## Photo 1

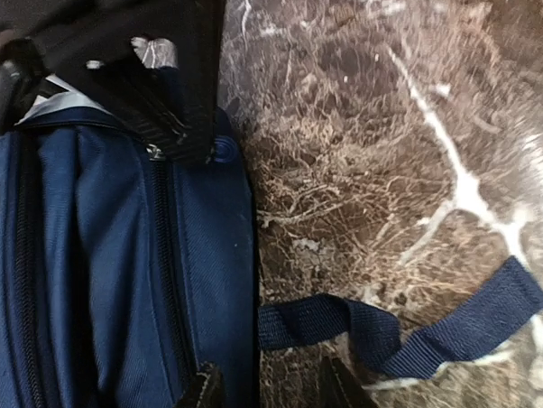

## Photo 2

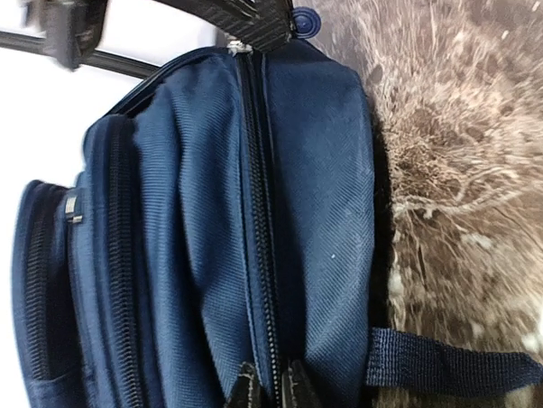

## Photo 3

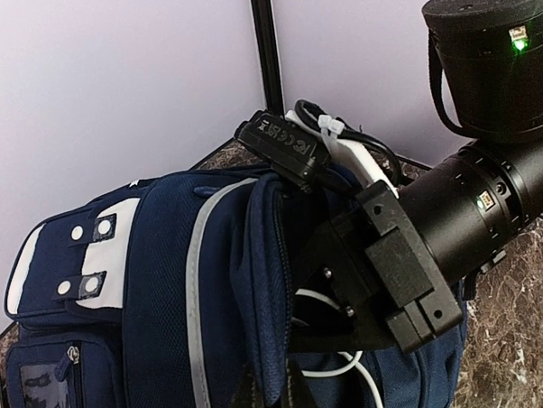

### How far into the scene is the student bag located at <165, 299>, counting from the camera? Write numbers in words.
sixteen centimetres

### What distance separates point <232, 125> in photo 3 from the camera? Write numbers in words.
sixty-five centimetres

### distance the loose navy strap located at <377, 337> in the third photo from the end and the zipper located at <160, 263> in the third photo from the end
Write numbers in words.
ten centimetres

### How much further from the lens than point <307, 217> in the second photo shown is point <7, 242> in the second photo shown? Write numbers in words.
thirty-two centimetres

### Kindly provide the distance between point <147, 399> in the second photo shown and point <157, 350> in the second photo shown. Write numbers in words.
two centimetres

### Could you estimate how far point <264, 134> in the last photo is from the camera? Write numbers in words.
sixteen centimetres

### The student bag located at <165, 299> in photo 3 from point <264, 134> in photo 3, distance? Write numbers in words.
ten centimetres

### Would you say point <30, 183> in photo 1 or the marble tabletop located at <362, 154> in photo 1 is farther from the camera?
the marble tabletop located at <362, 154> in photo 1

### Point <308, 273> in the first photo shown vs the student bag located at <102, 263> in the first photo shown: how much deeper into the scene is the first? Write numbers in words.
four centimetres

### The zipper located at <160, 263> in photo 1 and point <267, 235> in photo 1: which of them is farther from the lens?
point <267, 235> in photo 1

